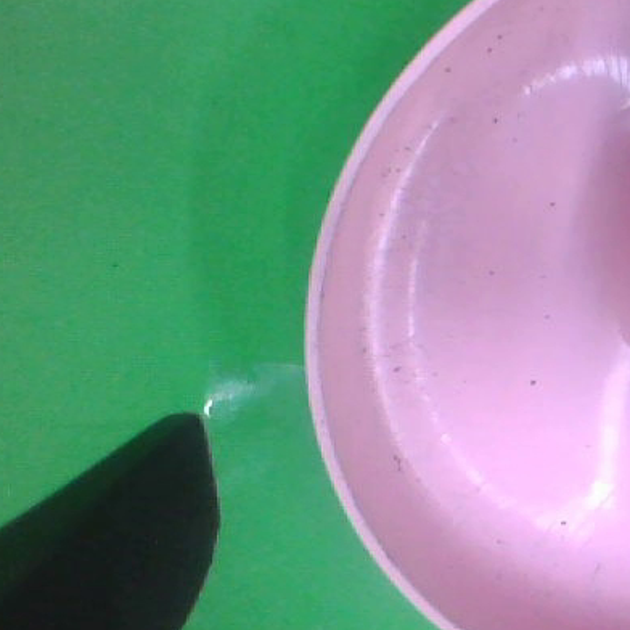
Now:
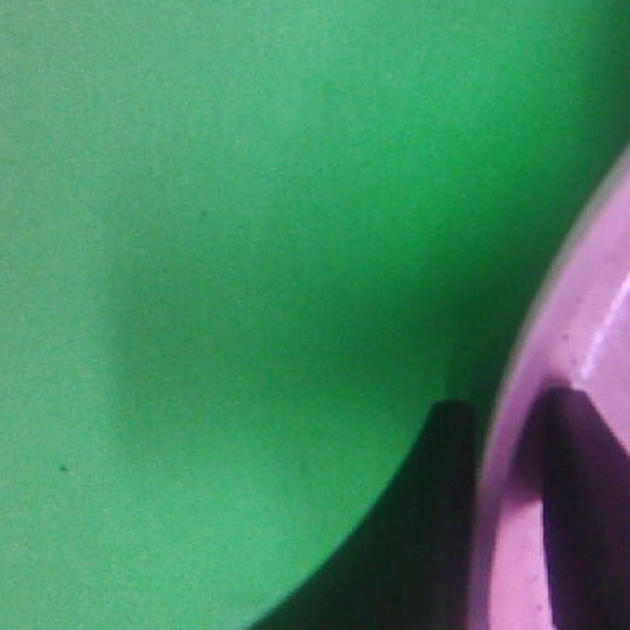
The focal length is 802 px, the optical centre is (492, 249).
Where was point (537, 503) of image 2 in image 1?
on the gripper
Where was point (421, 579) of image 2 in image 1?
on the gripper
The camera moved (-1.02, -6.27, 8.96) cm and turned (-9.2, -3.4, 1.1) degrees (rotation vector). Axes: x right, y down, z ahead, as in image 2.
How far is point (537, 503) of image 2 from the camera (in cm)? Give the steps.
In image 1: it moves with the camera, so can't triangulate
Depth: about 9.6 cm
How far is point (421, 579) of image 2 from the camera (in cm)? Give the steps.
In image 1: it moves with the camera, so can't triangulate
Depth: about 7.3 cm
